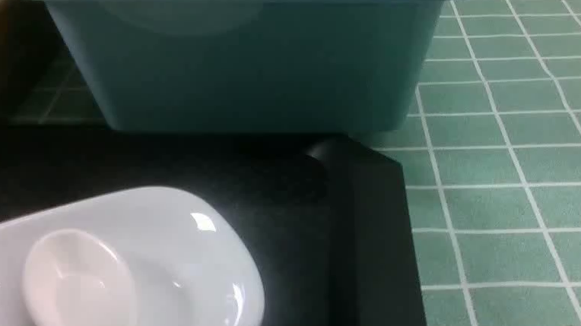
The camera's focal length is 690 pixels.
Query: Which is at less depth: the spot at pixel <246, 252> or the spot at pixel <413, 149>?
Result: The spot at pixel <246, 252>.
Query: Depth of the spot at pixel <480, 98> from the viewer? Give it in millimetres.
Result: Approximately 450 mm.
Query: The spot at pixel <346, 266> or the spot at pixel <284, 51>: which one is nearer the camera?
Result: The spot at pixel <346, 266>.
